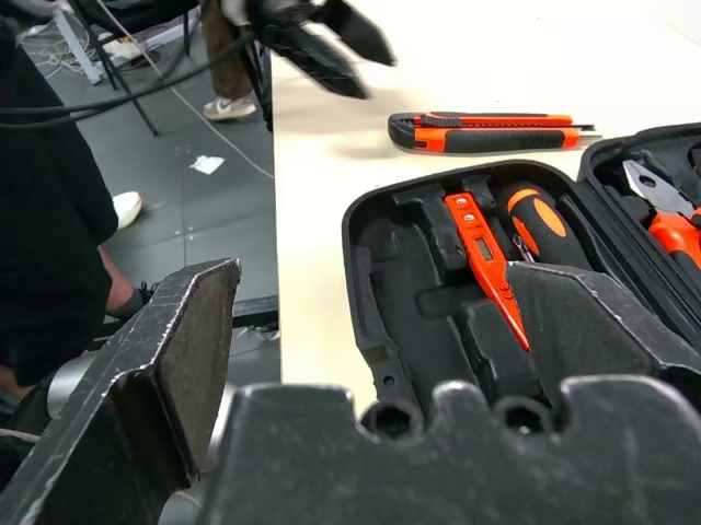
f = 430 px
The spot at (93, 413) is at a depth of 2.1 in.
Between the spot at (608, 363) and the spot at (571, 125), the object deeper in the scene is the spot at (571, 125).
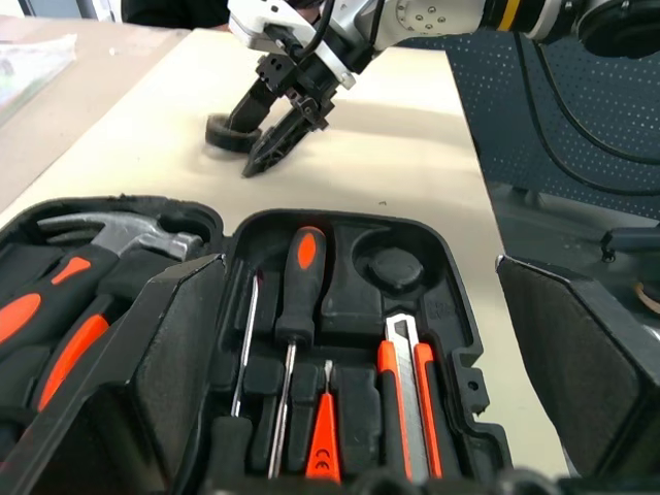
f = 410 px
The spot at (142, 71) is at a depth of 18.2 in.
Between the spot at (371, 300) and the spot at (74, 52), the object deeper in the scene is the spot at (74, 52).
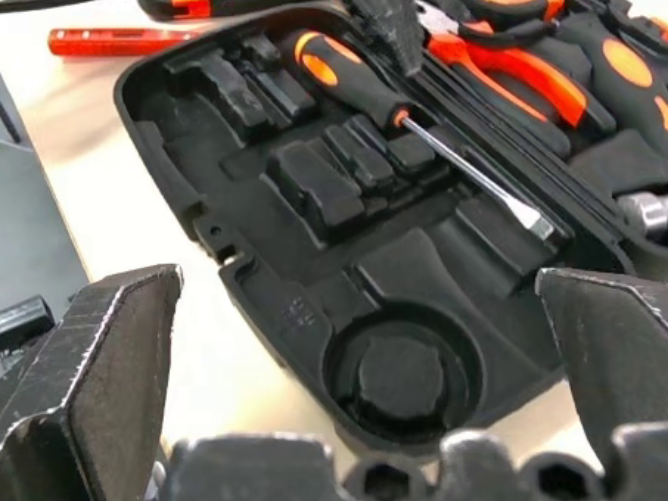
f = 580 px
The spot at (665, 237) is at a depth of 10.0 in.
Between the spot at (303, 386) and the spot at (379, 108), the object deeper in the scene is the spot at (379, 108).
